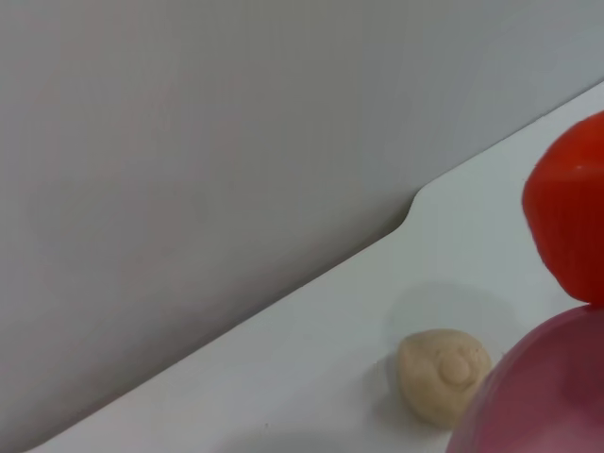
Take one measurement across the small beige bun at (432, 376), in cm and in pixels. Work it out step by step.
Actual size ~ 5.6 cm
Endpoints: (412, 410), (460, 331)
Apparent size = sqrt((460 - 412)**2 + (410 - 331)**2) = 92 px
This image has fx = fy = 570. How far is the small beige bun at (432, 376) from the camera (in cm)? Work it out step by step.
Depth = focal length * actual size / apparent size = 570 * 5.6 / 92 = 34.7 cm
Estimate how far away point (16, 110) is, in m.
0.25
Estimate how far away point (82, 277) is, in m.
0.33
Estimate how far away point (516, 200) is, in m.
0.49
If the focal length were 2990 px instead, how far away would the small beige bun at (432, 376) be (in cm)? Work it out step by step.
Depth = focal length * actual size / apparent size = 2990 * 5.6 / 92 = 182.0 cm
